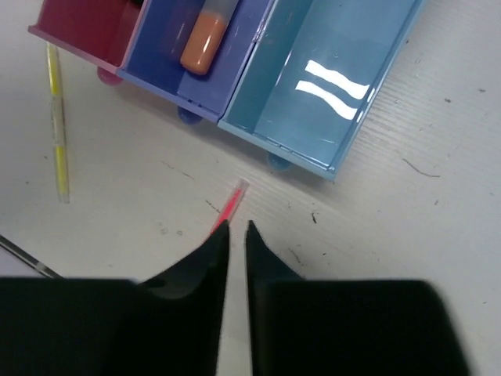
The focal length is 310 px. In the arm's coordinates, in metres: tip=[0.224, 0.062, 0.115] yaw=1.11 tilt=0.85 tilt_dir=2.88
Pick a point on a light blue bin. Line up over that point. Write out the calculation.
Light blue bin: at (314, 87)
Going straight down, the gripper lands at: (271, 205)
Offset right in the image ≈ 0.033 m
Offset up in the image ≈ 0.092 m
Image right, in the arm's axes = (cos(yaw), sin(yaw)) = (cos(1.11), sin(1.11)) = (0.445, 0.896)
Image up, in the arm's axes = (-sin(yaw), cos(yaw)) = (-0.896, 0.445)
Move = offset right × image right + offset up × image up = 0.033 × (0.445, 0.896) + 0.092 × (-0.896, 0.445) = (-0.068, 0.071) m
Goal = tip + move = (0.224, 0.062) + (-0.068, 0.071) = (0.156, 0.133) m
Length of the move = √((-0.068)² + 0.071²) = 0.098 m
Lined up to begin with (within 0.02 m)? 0.098 ≥ 0.02, so no
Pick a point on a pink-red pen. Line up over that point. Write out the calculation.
Pink-red pen: at (232, 204)
Going straight down, the gripper lands at: (271, 205)
Offset right in the image ≈ -0.033 m
Offset up in the image ≈ 0.001 m
Image right, in the arm's axes = (cos(yaw), sin(yaw)) = (cos(1.11), sin(1.11)) = (0.445, 0.896)
Image up, in the arm's axes = (-sin(yaw), cos(yaw)) = (-0.896, 0.445)
Move = offset right × image right + offset up × image up = -0.033 × (0.445, 0.896) + 0.001 × (-0.896, 0.445) = (-0.016, -0.029) m
Goal = tip + move = (0.224, 0.062) + (-0.016, -0.029) = (0.208, 0.033) m
Length of the move = √((-0.016)² + (-0.029)²) = 0.033 m
Lined up to begin with (within 0.02 m)? 0.033 ≥ 0.02, so no
